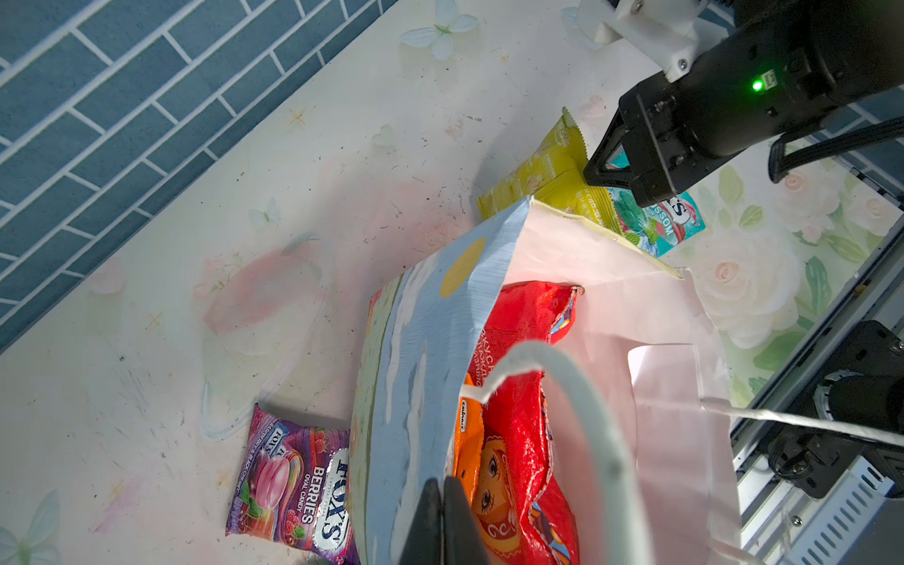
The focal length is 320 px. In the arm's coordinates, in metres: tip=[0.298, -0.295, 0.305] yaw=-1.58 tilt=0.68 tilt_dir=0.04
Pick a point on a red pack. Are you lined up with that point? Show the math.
Red pack: at (522, 512)
Where the gripper would land, going straight down: (445, 410)
Offset right in the picture ≈ 0.050 m
Offset up in the picture ≈ -0.045 m
Picture right, in the arm's axes = (cos(yaw), sin(yaw)) = (cos(-1.58), sin(-1.58)) = (-0.009, -1.000)
Picture up, in the arm's axes = (-sin(yaw), cos(yaw)) = (1.000, -0.009)
Move = offset right × picture right + offset up × picture up = 0.050 × (-0.009, -1.000) + (-0.045) × (1.000, -0.009) = (-0.045, -0.050) m
New position = tip + move = (0.298, -0.295) + (-0.045, -0.050) = (0.253, -0.345) m
Distance to move = √((-0.045)² + (-0.050)²) = 0.067 m
Lined up (within 0.02 m)? 0.067 ≥ 0.02, so no
